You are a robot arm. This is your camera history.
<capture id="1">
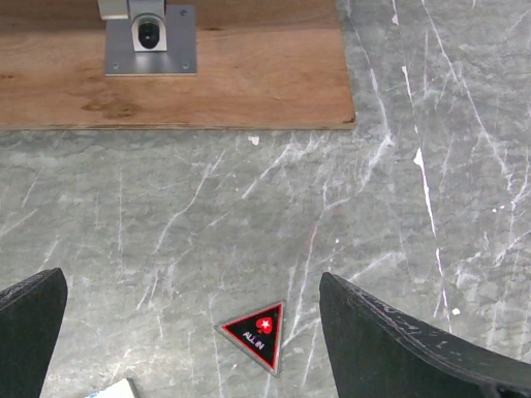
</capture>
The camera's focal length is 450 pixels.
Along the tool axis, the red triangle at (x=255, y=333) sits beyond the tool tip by 9.9 cm.
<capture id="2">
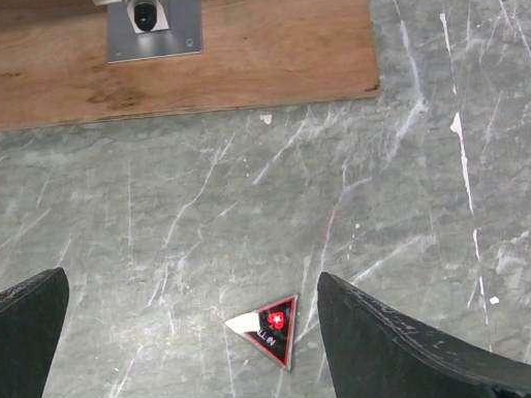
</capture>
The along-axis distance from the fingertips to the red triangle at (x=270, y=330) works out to 9.5 cm.
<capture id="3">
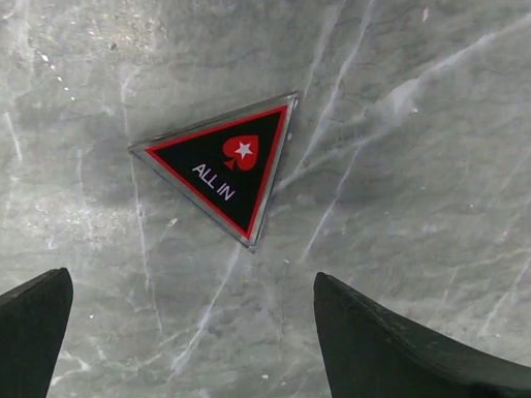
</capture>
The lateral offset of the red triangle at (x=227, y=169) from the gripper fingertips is 1.3 cm right.
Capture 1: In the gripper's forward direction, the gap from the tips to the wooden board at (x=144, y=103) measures 32.0 cm.
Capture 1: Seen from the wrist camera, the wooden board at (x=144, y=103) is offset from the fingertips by 6.5 cm left.
